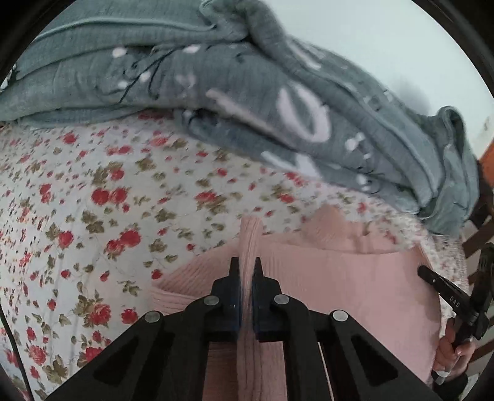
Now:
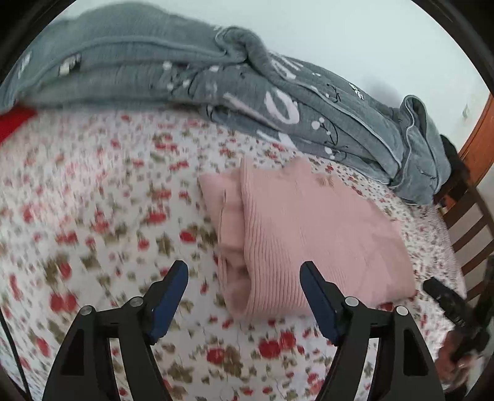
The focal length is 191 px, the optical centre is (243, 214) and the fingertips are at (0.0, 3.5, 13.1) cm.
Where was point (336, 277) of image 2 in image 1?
out of view
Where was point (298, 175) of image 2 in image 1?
[329, 241]
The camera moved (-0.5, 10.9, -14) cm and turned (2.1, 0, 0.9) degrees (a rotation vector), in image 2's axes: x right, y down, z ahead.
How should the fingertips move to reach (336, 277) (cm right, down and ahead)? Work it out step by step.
In image 1: out of view, so can't triangulate
Estimated depth ~ 20.2 cm
Right of the camera ~ 11.2 cm
Down from the camera ~ 7.5 cm
From the fingertips = (right, down, depth) - fingertips = (11.2, 7.5, 20.2) - (0.0, 3.5, 13.1) = (11.2, 4.0, 7.1) cm
Between the fingers? no
